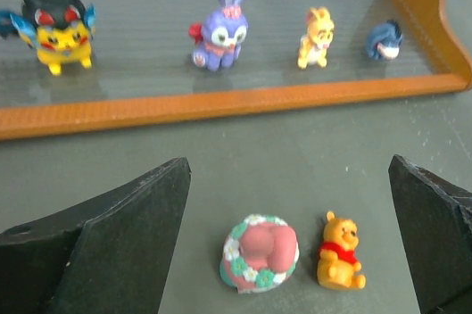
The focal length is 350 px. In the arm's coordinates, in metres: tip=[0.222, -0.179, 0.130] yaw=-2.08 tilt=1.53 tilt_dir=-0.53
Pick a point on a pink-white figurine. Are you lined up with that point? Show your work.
Pink-white figurine: at (260, 253)
Where the gripper would land if lowered vertically: (253, 220)
Gap right in the picture: about 0.003 m
Gap up in the picture: about -0.022 m
Picture right, in the arm's axes = (cos(yaw), sin(yaw)) = (cos(-2.08), sin(-2.08)) = (-0.487, -0.873)
Picture up, in the arm's axes = (-sin(yaw), cos(yaw)) = (0.873, -0.487)
Move = gap right * picture right + gap up * picture up = 0.003 * (-0.487, -0.873) + (-0.022) * (0.873, -0.487) = (-0.021, 0.008) m
Target = tip + move = (0.222, -0.179) + (-0.021, 0.008) = (0.201, -0.171) m
Length of the move = sqrt((-0.021)^2 + 0.008^2) = 0.022 m
Lined up (within 0.02 m)? 0.022 >= 0.02, so no
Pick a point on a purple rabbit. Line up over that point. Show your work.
Purple rabbit: at (224, 27)
Where the gripper would land if lowered vertically: (253, 220)
Gap right in the picture: about -0.035 m
Gap up in the picture: about 0.139 m
Picture right, in the arm's axes = (cos(yaw), sin(yaw)) = (cos(-2.08), sin(-2.08)) = (-0.487, -0.873)
Picture up, in the arm's axes = (-sin(yaw), cos(yaw)) = (0.873, -0.487)
Move = gap right * picture right + gap up * picture up = -0.035 * (-0.487, -0.873) + 0.139 * (0.873, -0.487) = (0.138, -0.037) m
Target = tip + move = (0.222, -0.179) + (0.138, -0.037) = (0.360, -0.216) m
Length of the move = sqrt(0.138^2 + (-0.037)^2) = 0.143 m
Already lined up (within 0.02 m)? 0.143 >= 0.02, so no
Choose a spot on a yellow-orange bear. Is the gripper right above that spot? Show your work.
Yellow-orange bear: at (339, 262)
Where the gripper would land if lowered vertically: (253, 220)
Gap right in the picture: about 0.065 m
Gap up in the picture: about -0.010 m
Picture right, in the arm's axes = (cos(yaw), sin(yaw)) = (cos(-2.08), sin(-2.08)) = (-0.487, -0.873)
Picture up, in the arm's axes = (-sin(yaw), cos(yaw)) = (0.873, -0.487)
Move = gap right * picture right + gap up * picture up = 0.065 * (-0.487, -0.873) + (-0.010) * (0.873, -0.487) = (-0.040, -0.052) m
Target = tip + move = (0.222, -0.179) + (-0.040, -0.052) = (0.182, -0.231) m
Length of the move = sqrt((-0.040)^2 + (-0.052)^2) = 0.066 m
Lined up (within 0.02 m)? 0.066 >= 0.02, so no
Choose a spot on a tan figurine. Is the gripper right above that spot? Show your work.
Tan figurine: at (315, 38)
Where the gripper would land if lowered vertically: (253, 220)
Gap right in the picture: about 0.045 m
Gap up in the picture: about 0.169 m
Picture right, in the arm's axes = (cos(yaw), sin(yaw)) = (cos(-2.08), sin(-2.08)) = (-0.487, -0.873)
Picture up, in the arm's axes = (-sin(yaw), cos(yaw)) = (0.873, -0.487)
Move = gap right * picture right + gap up * picture up = 0.045 * (-0.487, -0.873) + 0.169 * (0.873, -0.487) = (0.126, -0.122) m
Target = tip + move = (0.222, -0.179) + (0.126, -0.122) = (0.348, -0.301) m
Length of the move = sqrt(0.126^2 + (-0.122)^2) = 0.175 m
Lined up (within 0.02 m)? 0.175 >= 0.02, so no
